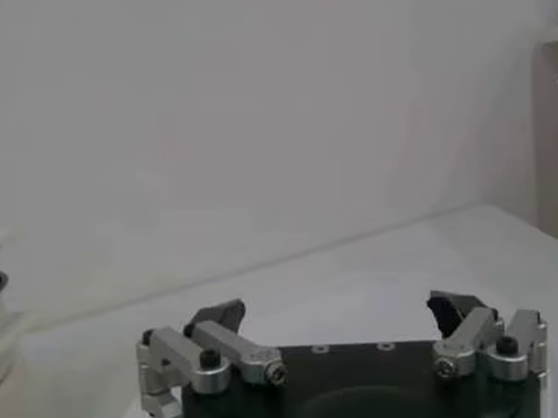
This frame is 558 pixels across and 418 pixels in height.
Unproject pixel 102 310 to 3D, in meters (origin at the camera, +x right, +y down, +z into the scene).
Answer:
(-0.256, 0.147, 0.679)

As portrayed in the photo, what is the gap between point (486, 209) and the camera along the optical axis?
0.637 m

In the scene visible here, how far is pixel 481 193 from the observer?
26.09 inches

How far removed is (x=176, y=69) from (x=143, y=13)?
3.04 inches

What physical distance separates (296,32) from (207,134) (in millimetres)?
181

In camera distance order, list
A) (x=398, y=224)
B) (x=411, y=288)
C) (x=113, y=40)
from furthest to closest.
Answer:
(x=398, y=224), (x=113, y=40), (x=411, y=288)

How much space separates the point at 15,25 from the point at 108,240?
0.974 feet

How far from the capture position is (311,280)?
0.570 meters

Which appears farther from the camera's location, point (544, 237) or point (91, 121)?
point (91, 121)

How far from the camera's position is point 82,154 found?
625 millimetres

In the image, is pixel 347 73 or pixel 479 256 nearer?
pixel 479 256

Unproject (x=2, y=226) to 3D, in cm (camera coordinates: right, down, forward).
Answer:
(-37.9, 2.4, 64.8)

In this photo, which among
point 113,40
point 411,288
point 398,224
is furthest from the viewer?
point 398,224

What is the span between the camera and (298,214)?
659 mm

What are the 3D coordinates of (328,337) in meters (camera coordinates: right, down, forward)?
(0.047, 0.121, 0.424)

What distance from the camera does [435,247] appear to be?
1.836ft

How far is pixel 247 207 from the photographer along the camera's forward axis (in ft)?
2.144

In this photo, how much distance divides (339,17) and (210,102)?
20.4cm

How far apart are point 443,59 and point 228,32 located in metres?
0.294

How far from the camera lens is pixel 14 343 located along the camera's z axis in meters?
0.329

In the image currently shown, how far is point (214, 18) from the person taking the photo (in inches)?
22.85

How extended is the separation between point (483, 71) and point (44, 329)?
28.56 inches

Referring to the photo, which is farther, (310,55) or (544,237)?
(310,55)
